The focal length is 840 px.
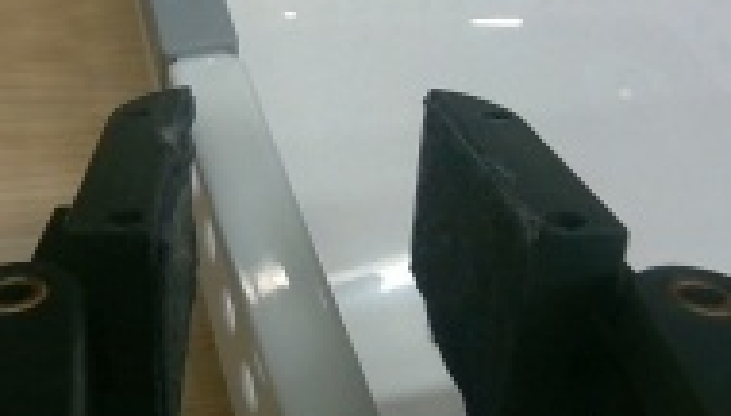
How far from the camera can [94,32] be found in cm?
21.0

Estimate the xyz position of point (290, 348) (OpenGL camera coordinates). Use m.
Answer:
(-0.008, -0.015, -0.091)

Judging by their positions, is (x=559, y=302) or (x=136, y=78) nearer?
(x=559, y=302)

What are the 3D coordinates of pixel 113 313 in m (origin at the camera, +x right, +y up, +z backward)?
(-0.023, -0.010, -0.074)

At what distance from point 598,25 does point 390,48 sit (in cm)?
6.6

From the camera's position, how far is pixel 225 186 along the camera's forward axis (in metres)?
0.098

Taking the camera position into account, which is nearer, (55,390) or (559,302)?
(55,390)

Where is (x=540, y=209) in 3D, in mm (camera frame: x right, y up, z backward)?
(15, 0, -78)

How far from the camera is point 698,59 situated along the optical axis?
0.258 m

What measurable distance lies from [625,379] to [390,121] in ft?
0.492

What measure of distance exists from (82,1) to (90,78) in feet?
0.087

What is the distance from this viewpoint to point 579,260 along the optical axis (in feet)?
0.251

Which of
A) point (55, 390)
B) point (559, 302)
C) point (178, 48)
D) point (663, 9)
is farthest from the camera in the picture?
point (663, 9)

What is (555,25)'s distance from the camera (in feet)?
0.817

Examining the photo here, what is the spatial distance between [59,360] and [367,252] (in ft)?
0.467

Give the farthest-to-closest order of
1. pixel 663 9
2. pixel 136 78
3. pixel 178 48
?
1. pixel 663 9
2. pixel 136 78
3. pixel 178 48

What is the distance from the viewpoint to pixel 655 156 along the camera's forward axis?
234 mm

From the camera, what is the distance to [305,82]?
0.217 metres

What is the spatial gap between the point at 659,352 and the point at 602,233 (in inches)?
0.45

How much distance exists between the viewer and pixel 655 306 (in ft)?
0.238

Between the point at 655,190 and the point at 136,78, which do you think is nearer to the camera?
the point at 136,78

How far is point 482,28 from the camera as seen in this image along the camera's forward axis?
9.50 inches

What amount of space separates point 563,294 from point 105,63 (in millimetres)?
159
